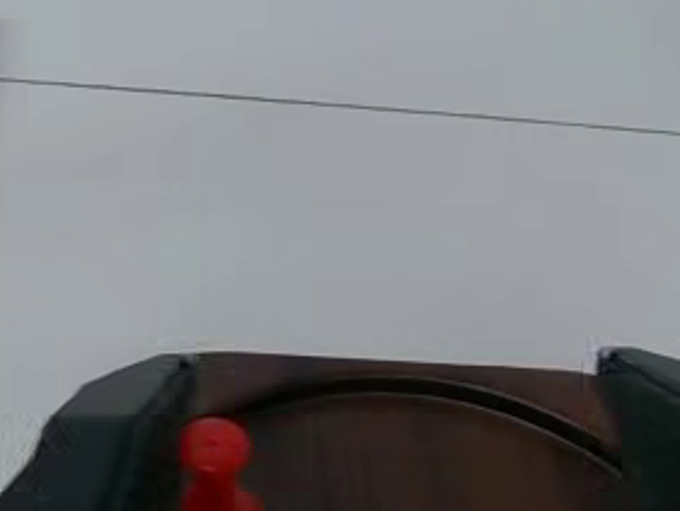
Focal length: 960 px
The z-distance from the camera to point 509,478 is 137 mm.
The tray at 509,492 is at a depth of 135 mm.
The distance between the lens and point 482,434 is 142 mm.
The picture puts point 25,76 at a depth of 206 mm.
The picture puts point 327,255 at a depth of 177 mm.
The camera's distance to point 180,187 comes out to 186 mm.
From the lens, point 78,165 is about 186 mm away.
